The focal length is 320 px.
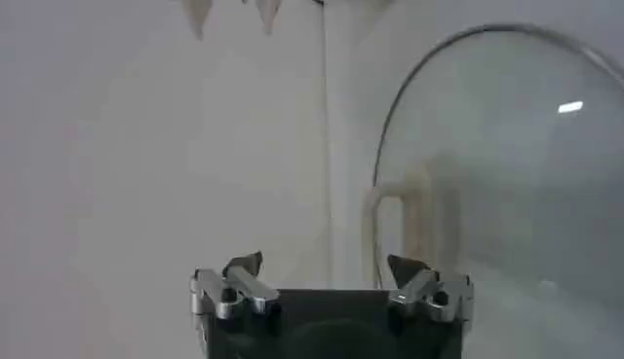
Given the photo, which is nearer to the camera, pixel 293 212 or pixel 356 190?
pixel 356 190

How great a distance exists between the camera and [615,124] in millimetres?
135

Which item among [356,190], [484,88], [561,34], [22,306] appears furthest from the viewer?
[22,306]

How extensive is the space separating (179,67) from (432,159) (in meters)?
0.48

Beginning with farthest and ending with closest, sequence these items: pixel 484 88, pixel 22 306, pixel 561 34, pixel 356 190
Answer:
pixel 22 306
pixel 356 190
pixel 484 88
pixel 561 34

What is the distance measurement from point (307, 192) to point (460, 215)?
38.4 centimetres

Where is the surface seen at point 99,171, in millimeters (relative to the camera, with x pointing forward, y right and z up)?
(553, -364, 15)

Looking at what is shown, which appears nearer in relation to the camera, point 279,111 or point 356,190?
point 356,190

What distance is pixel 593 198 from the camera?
146mm

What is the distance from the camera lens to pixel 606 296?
0.471ft

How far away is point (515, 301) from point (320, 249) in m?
0.43

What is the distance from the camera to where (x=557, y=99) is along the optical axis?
0.523ft

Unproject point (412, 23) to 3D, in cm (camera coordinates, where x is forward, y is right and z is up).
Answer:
(28.6, 9.2, 14.0)

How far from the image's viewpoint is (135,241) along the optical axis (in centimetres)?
56.5

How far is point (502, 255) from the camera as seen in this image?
200 mm

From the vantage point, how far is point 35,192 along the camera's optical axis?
54.1 cm

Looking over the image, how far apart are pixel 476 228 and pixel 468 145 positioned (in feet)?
0.19

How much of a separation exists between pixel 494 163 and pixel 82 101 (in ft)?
2.05

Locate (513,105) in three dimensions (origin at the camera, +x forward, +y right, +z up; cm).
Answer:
(18.6, 11.8, 4.3)

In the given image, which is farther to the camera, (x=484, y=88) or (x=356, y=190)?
(x=356, y=190)

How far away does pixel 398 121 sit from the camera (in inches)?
12.80

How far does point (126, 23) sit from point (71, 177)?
11.03 inches

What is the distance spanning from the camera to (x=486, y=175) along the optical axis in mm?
211
